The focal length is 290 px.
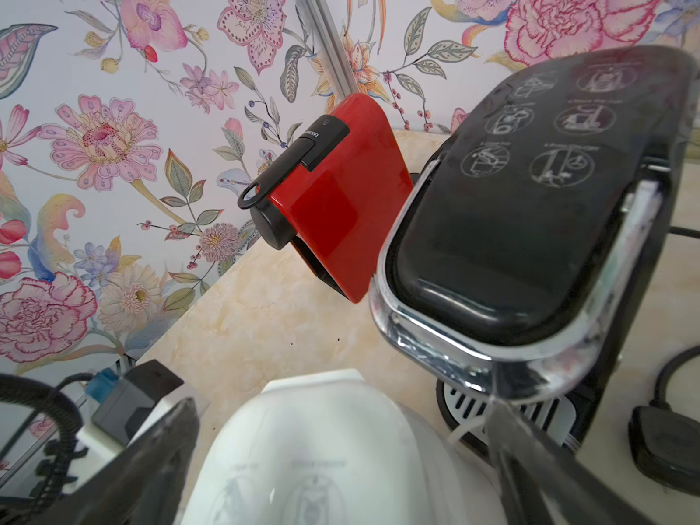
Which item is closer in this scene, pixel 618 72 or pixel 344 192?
pixel 618 72

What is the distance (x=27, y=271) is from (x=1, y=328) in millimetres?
100

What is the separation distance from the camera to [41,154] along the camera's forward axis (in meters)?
0.429

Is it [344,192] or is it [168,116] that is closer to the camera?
[344,192]

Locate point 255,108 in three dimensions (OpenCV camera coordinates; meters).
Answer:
(-0.202, -0.304, 0.606)

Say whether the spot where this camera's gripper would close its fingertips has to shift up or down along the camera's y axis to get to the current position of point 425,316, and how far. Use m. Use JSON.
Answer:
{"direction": "up", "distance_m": 0.028}

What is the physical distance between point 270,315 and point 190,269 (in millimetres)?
278

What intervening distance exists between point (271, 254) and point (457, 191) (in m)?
0.480

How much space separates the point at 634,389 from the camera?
256mm

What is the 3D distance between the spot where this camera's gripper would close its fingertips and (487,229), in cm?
8.5

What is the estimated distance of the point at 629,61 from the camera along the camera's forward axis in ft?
0.452

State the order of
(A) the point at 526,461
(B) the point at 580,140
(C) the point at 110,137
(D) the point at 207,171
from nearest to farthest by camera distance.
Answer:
1. (A) the point at 526,461
2. (B) the point at 580,140
3. (C) the point at 110,137
4. (D) the point at 207,171

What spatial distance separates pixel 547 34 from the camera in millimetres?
374

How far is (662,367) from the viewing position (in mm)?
257

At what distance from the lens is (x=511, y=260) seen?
0.355ft

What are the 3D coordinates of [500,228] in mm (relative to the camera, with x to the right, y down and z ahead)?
(58, -13, 116)

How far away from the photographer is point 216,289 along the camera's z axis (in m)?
0.582

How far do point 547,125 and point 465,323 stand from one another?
0.096 metres

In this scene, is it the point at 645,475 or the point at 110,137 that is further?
the point at 110,137

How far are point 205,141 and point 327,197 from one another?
374 millimetres

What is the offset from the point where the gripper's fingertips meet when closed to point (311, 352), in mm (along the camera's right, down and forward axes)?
(-52, 67, 310)

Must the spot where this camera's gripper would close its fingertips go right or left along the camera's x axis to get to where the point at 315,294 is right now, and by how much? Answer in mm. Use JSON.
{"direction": "left", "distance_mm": 53}

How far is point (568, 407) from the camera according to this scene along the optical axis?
248mm

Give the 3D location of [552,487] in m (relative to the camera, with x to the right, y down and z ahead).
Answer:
(0.048, 0.049, 0.072)

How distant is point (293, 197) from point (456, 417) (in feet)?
0.853

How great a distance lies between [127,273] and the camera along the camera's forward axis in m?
0.563

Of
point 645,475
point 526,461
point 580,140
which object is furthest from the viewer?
point 645,475
